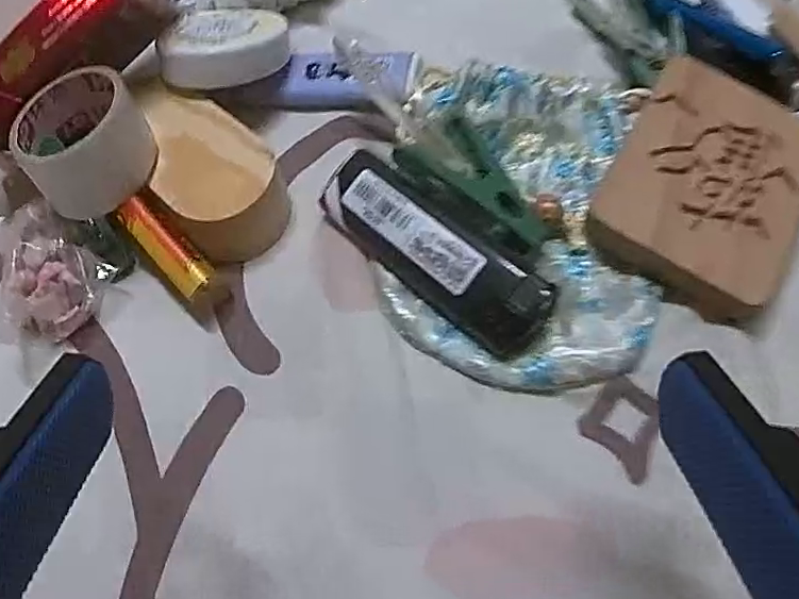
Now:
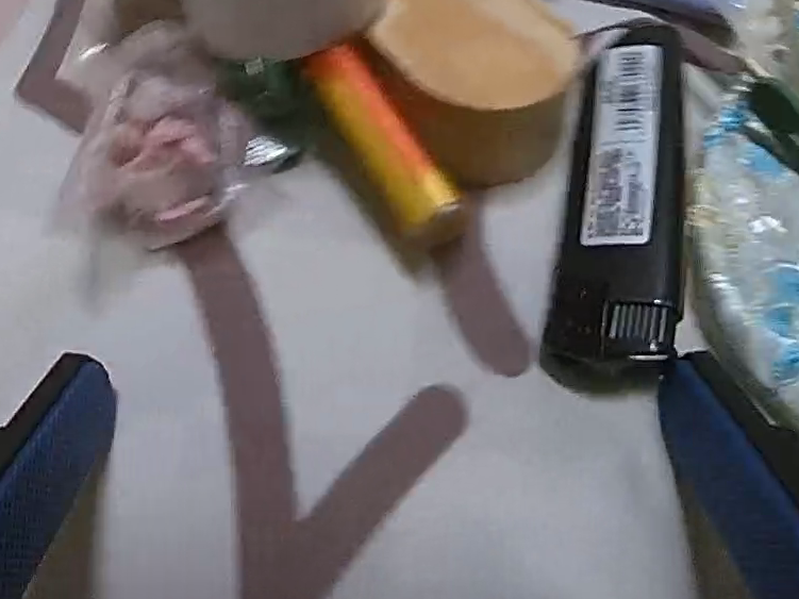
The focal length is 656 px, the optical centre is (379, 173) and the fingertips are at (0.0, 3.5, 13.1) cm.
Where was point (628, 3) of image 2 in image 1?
[331, 107]
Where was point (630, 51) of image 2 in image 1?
[333, 146]
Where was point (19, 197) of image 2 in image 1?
out of view
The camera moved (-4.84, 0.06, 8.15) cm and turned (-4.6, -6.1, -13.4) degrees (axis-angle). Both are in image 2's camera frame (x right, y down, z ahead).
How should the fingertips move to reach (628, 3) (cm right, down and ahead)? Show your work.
Same point in image 1: (331, 107)
Lens distortion: too large to triangulate
Estimated depth ≈ 16.0 cm
Right of the camera ≈ 6.6 cm
Down from the camera ≈ -4.5 cm
From the fingertips = (right, down, depth) - fingertips = (6.6, -4.5, 16.0) - (0.0, 3.5, 13.1) = (6.6, -8.0, 2.9) cm
Between the fingers? no
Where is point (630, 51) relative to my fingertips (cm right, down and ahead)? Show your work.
Same point in image 1: (333, 146)
Lens distortion: too large to triangulate
Estimated depth ≈ 13.9 cm
Right of the camera ≈ 5.7 cm
Down from the camera ≈ -2.8 cm
From the fingertips = (right, down, depth) - fingertips = (5.7, -2.8, 13.9) - (0.0, 3.5, 13.1) = (5.7, -6.3, 0.8) cm
Between the fingers? no
